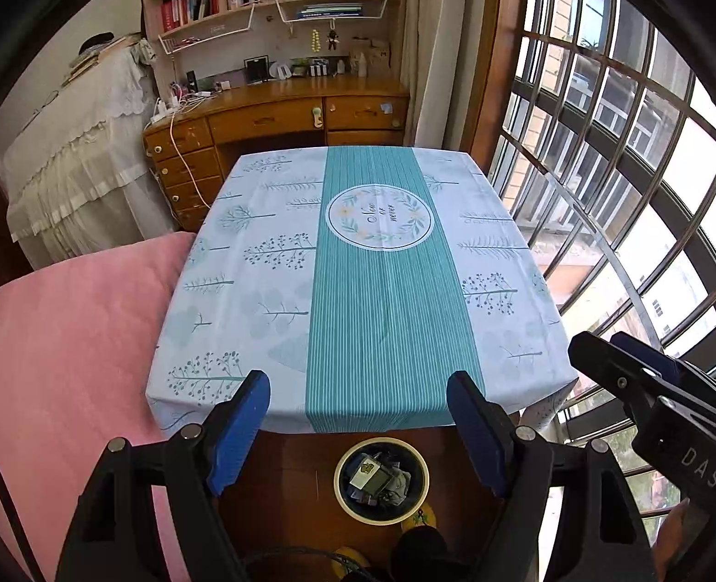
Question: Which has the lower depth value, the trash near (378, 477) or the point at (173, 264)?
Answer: The point at (173, 264)

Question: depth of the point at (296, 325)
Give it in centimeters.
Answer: 35.6 cm

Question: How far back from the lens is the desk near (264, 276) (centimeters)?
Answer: 40.2 cm

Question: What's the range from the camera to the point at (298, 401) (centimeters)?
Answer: 29.9 cm

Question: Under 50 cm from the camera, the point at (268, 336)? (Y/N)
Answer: Y

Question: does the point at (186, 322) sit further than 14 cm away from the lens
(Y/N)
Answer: Y

